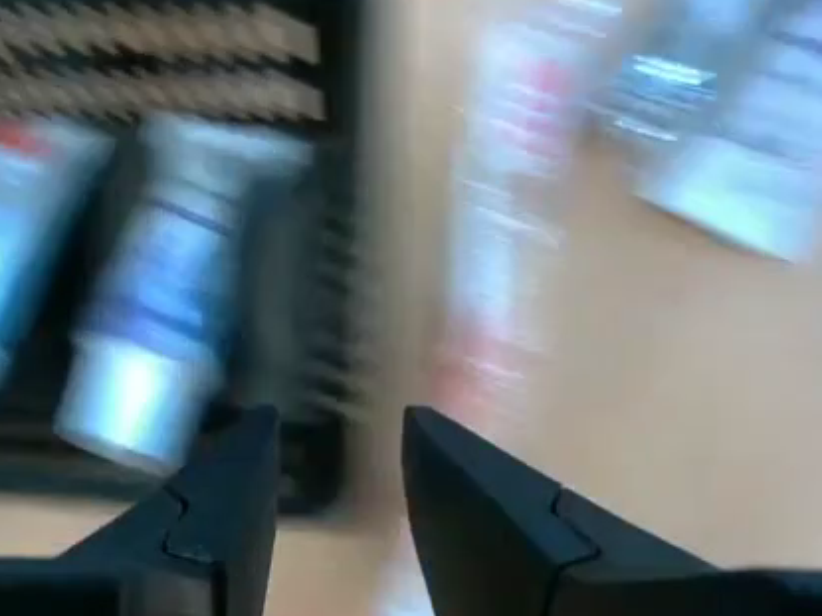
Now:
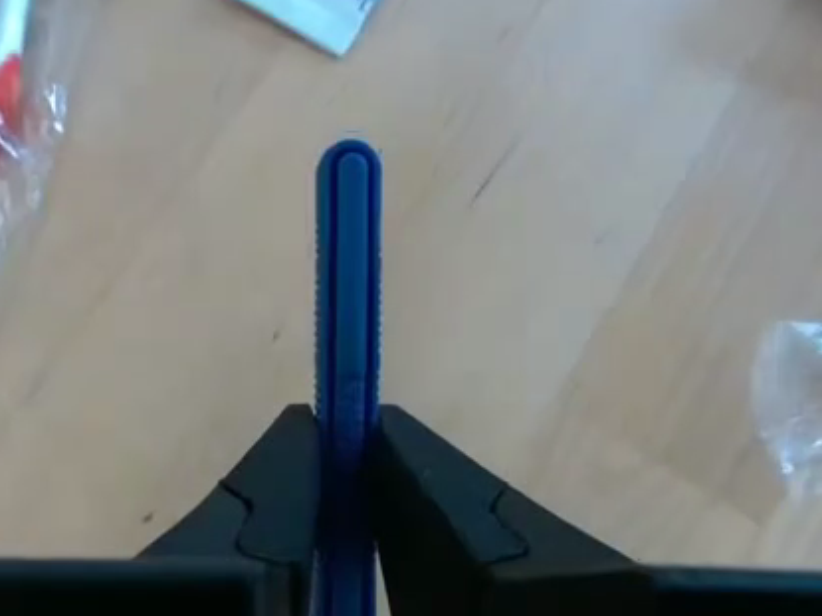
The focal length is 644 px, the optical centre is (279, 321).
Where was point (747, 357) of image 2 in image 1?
out of view
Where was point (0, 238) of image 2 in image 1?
hidden
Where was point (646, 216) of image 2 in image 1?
out of view
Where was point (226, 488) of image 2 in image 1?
on the gripper
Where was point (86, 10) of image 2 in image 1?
[531, 227]
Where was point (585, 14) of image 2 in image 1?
out of view
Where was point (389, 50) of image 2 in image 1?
out of view
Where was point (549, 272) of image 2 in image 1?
out of view
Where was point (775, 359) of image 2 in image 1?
out of view
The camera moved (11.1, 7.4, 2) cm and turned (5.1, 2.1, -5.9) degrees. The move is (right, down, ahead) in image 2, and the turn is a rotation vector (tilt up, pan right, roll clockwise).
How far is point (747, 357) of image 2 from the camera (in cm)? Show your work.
In image 1: out of view, so can't triangulate
Estimated depth ≈ 13.2 cm
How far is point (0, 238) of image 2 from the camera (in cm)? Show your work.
In image 1: hidden, so can't triangulate
Estimated depth ≈ 14.9 cm
